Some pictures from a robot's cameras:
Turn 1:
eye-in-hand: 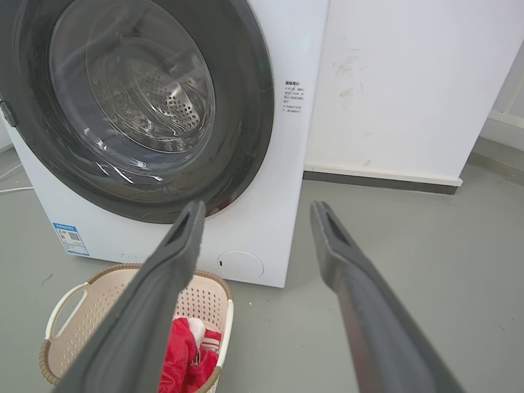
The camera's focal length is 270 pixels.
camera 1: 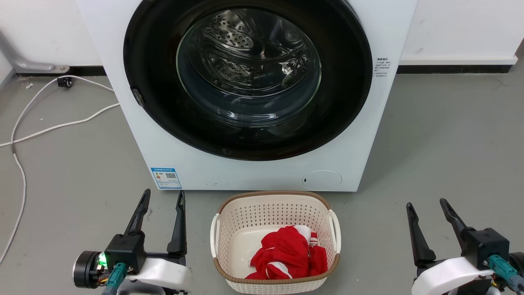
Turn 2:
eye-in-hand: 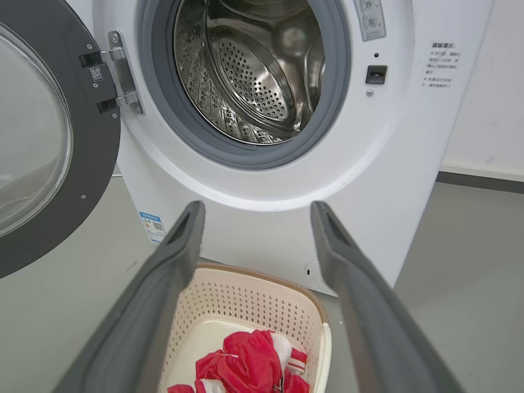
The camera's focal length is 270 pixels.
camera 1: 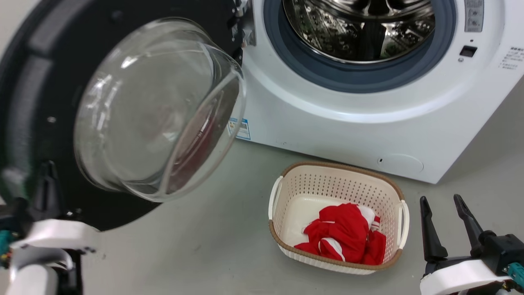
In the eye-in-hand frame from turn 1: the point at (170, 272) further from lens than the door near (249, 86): no
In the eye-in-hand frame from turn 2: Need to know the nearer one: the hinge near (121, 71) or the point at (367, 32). point at (367, 32)
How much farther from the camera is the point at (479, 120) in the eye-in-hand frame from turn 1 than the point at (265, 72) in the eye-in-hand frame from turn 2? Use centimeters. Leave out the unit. 19.9
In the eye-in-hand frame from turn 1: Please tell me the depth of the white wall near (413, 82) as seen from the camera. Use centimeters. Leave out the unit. 91.9
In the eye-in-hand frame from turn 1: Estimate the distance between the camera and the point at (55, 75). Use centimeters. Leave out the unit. 46.1
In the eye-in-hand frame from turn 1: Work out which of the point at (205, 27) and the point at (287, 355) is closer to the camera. point at (205, 27)
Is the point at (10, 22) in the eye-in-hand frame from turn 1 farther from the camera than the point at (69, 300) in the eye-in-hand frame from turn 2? no
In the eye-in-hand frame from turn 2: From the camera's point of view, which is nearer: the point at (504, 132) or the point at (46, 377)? point at (46, 377)
